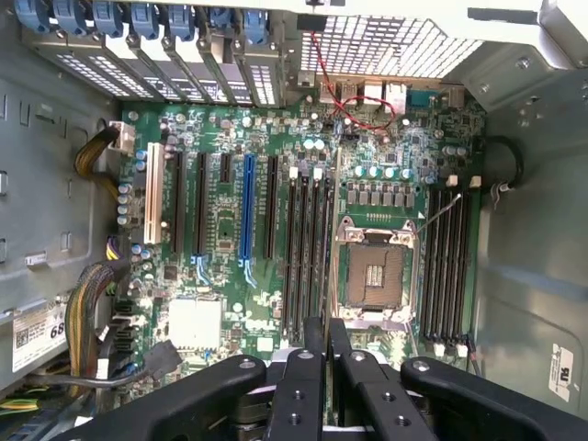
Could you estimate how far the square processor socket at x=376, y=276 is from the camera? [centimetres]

Around 32.2 cm.

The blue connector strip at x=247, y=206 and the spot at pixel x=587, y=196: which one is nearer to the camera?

The spot at pixel x=587, y=196.

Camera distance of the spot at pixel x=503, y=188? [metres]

Around 0.291 m.

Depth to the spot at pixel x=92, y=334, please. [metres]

Around 0.247 m.

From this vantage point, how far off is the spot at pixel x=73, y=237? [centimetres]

Around 26.8 cm.

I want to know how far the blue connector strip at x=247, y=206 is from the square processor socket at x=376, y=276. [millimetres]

Around 129 mm.

